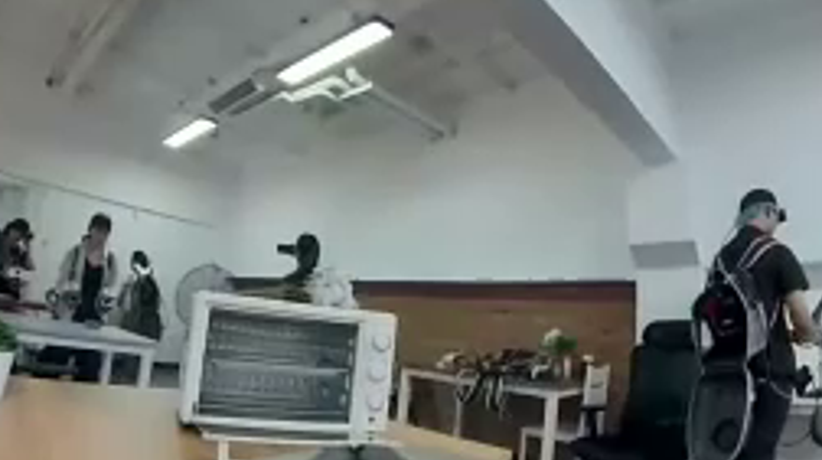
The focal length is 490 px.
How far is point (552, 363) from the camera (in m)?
3.143
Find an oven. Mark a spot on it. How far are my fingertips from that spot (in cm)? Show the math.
Where the fingertips would meet: pixel (395, 435), depth ≈ 11.0 cm
Oven: pixel (291, 363), depth ≈ 98.3 cm
Ahead = object depth − fingertip depth = 98.3 − 11.0 = 87.3 cm
Right of the fingertips ≈ -15.2 cm
Down from the fingertips ≈ 26.5 cm
Distance = √(ahead² + right² + down²) = √(87.3² + (-15.2)² + 26.5²) = 92.5 cm
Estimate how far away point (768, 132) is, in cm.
264.0
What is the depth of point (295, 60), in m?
3.730
